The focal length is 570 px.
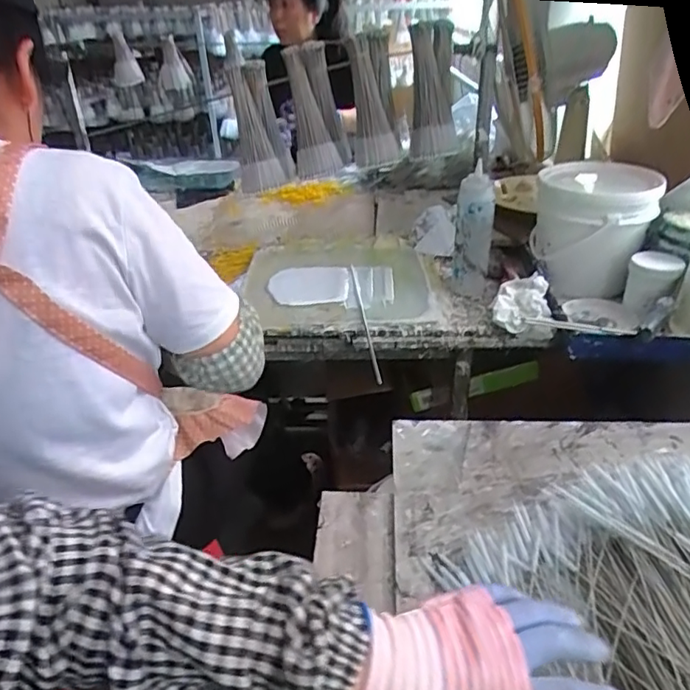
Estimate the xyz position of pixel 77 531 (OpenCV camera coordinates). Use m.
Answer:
(-0.166, 0.116, 0.355)

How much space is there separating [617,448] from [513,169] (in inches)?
41.86

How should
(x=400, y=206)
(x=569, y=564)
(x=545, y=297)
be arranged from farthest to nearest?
(x=400, y=206) → (x=545, y=297) → (x=569, y=564)

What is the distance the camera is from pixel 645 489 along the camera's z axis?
0.473 m

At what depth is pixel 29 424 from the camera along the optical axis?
1.688ft

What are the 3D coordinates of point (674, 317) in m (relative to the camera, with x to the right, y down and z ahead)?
(0.476, -0.040, 0.824)

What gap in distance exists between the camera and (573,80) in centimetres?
108.0

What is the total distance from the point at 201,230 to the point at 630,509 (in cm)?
104.9

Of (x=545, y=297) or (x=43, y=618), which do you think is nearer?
(x=43, y=618)

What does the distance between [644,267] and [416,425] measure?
1.445 ft

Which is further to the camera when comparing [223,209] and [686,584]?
[223,209]

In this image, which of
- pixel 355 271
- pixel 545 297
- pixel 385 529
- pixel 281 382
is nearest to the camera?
pixel 385 529

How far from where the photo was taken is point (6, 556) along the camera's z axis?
302mm

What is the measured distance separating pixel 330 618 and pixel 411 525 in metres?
0.231

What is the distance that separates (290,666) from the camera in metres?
0.318

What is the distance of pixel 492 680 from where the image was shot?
1.147ft

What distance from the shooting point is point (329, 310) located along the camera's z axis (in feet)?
3.027

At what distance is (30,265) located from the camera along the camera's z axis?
47.1 centimetres

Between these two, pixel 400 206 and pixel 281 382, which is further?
pixel 281 382

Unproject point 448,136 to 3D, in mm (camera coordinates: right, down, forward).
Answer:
(177, -358, 979)

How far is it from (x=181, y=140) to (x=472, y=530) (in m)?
2.395

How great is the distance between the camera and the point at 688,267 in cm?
80.4

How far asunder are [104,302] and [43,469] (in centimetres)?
17.0
